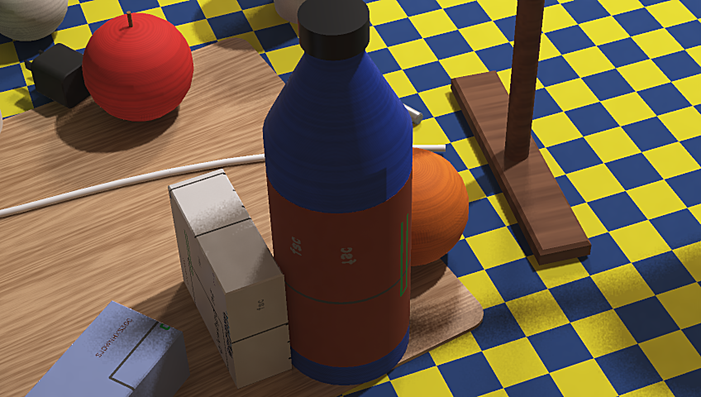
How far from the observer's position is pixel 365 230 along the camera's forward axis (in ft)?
1.868

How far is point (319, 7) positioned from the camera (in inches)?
20.79

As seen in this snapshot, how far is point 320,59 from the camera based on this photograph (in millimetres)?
527

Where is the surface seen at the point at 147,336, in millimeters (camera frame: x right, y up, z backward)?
(-100, -68, -625)

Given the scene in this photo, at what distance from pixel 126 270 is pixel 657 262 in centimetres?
29.5

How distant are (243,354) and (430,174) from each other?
5.41 inches

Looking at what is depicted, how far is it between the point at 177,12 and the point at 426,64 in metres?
0.181

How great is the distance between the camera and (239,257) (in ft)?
2.003

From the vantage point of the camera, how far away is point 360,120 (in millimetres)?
539

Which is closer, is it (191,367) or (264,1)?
(191,367)

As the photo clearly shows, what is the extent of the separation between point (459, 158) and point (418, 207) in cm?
11.6

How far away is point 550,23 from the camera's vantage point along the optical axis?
86.5 centimetres

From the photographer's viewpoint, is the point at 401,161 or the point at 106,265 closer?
the point at 401,161

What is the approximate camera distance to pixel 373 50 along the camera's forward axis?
0.848m

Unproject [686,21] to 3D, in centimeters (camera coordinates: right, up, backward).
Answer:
(22.9, 12.1, -86.3)

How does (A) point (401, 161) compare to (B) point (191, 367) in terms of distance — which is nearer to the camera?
(A) point (401, 161)

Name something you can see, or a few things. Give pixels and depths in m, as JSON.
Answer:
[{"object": "box", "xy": [231, 277], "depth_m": 0.601}]

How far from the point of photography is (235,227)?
2.052 ft
